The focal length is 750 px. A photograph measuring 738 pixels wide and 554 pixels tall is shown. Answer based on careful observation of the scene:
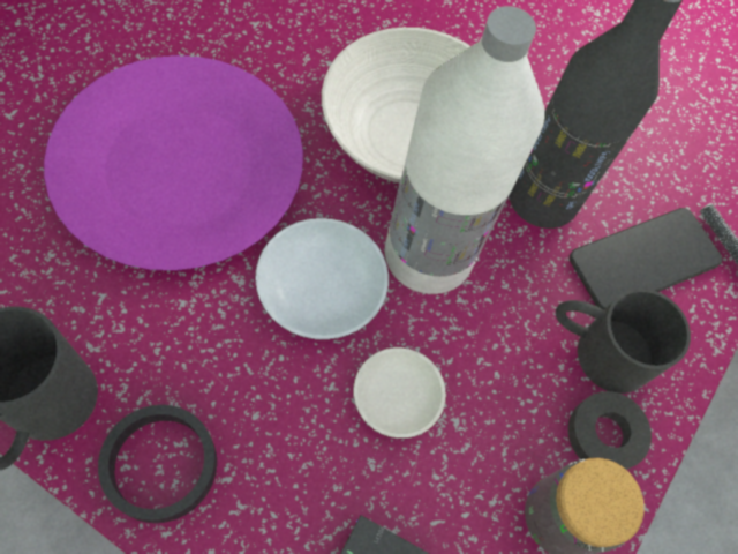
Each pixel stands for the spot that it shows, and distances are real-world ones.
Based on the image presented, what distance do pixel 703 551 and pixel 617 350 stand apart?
3.781 ft

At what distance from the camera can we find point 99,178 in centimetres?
73.1

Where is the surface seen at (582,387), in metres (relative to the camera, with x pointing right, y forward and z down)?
(0.197, 0.692, 0.102)

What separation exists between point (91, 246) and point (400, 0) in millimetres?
450

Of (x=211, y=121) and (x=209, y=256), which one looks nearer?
(x=209, y=256)

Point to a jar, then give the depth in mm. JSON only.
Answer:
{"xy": [585, 508], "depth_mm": 551}

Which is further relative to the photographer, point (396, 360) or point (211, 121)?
point (211, 121)

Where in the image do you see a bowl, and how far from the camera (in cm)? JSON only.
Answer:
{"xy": [322, 278], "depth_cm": 71.0}

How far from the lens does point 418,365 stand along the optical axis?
0.676 m

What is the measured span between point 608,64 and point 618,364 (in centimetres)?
24.9

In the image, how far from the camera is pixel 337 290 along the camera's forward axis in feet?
2.317

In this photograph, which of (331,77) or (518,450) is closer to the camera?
(518,450)

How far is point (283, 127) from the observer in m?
0.760

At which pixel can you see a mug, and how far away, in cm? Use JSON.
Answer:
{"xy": [635, 332], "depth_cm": 71.5}

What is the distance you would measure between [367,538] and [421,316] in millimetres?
209

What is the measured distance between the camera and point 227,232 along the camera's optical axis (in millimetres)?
712

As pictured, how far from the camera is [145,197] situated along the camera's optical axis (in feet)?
2.391

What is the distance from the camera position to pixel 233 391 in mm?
662

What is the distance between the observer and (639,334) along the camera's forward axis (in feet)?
2.344

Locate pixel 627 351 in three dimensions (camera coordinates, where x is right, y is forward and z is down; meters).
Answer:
(0.244, 0.706, 0.070)
